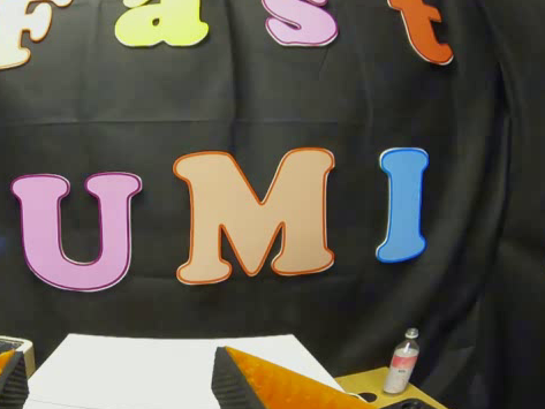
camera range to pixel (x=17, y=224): 66.6 centimeters.
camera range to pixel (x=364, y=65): 87.1 centimeters.
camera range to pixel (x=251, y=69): 80.2 centimeters.
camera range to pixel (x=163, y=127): 74.6 centimeters.
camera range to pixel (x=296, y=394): 11.4 centimeters.
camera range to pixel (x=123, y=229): 71.1 centimeters.
